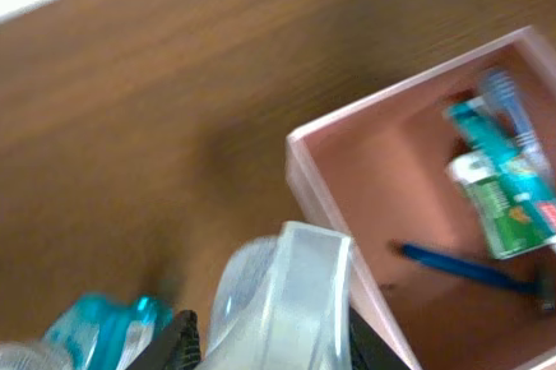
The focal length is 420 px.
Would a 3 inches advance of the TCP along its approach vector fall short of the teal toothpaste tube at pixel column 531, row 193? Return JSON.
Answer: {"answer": true}
